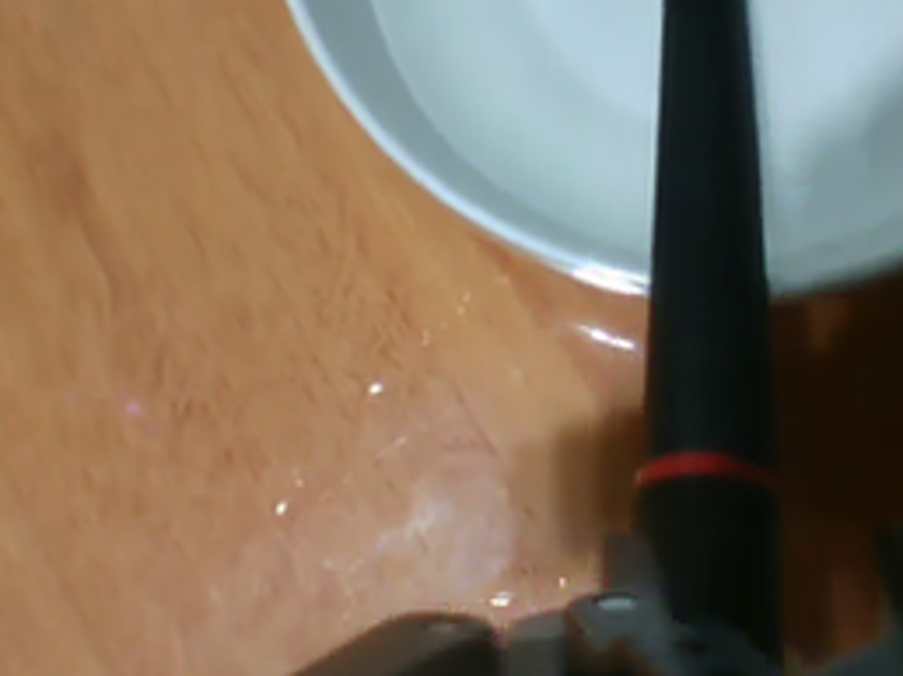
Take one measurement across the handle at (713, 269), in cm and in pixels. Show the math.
Physical size ≈ 1.9 cm
Edges: (652, 269), (764, 269)
Size in pixels = 764 − 652 = 112 px
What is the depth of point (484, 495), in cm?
35.7
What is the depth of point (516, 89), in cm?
34.5
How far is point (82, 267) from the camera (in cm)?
37.5
